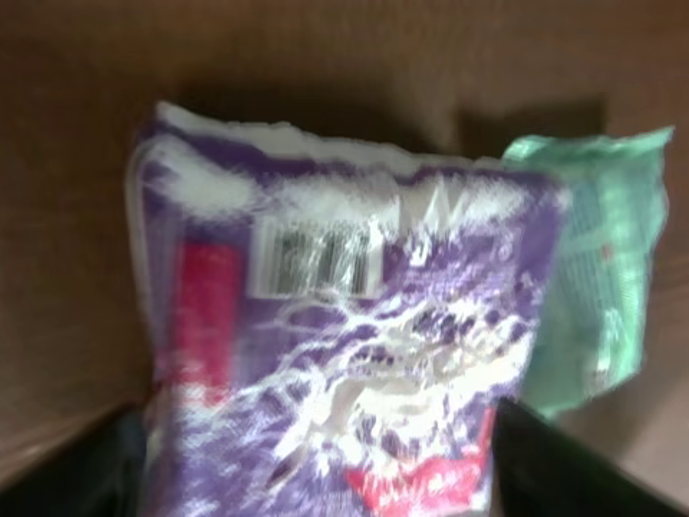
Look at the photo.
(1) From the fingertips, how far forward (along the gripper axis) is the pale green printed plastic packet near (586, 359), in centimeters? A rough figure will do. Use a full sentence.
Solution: The pale green printed plastic packet near (586, 359) lies ahead of the gripper tips, along the gripper axis, by 8cm.
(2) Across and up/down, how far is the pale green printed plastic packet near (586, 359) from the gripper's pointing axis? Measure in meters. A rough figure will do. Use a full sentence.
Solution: To center the pale green printed plastic packet near (586, 359) on the tool axis, the gripper moves 0.11m right and 0.05m down.
